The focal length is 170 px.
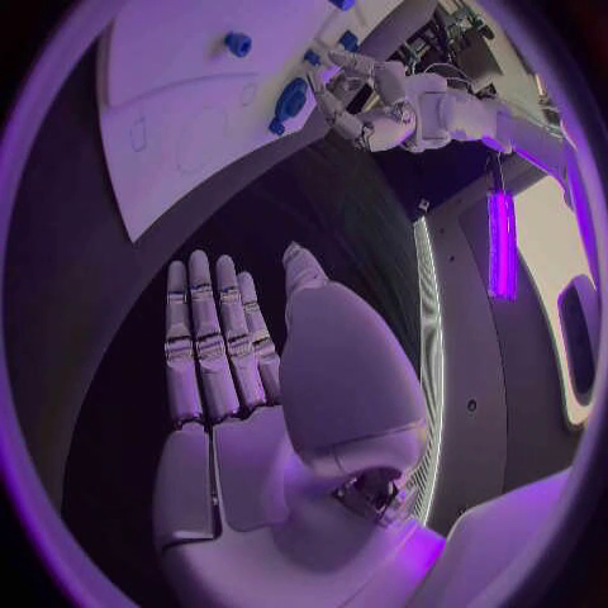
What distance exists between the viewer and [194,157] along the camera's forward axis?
0.132 meters

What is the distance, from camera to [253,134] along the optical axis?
198mm

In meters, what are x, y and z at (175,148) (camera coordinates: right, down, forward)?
(-0.108, -0.107, 0.101)

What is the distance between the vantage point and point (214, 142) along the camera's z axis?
0.143 m

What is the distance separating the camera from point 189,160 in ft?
0.420

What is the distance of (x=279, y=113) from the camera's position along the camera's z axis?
0.188 m

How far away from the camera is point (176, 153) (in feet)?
0.349

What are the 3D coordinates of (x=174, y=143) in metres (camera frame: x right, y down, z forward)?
(-0.106, -0.107, 0.096)

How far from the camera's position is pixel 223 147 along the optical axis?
0.164 metres

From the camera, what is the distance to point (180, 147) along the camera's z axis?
105 mm

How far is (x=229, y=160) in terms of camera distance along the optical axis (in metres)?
0.197

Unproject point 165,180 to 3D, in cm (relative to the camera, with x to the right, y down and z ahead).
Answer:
(-12.8, -9.3, 11.5)
